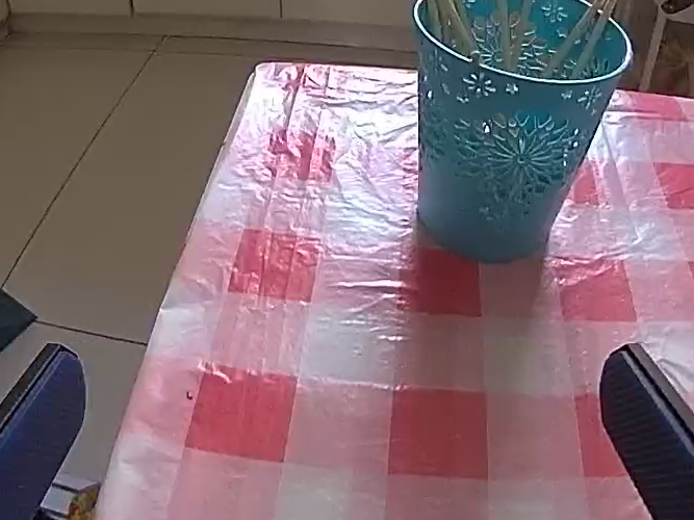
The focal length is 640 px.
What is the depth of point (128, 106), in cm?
130.7
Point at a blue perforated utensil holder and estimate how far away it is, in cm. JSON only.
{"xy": [502, 139], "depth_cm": 35.7}
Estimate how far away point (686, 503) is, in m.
0.07
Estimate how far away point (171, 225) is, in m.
1.06
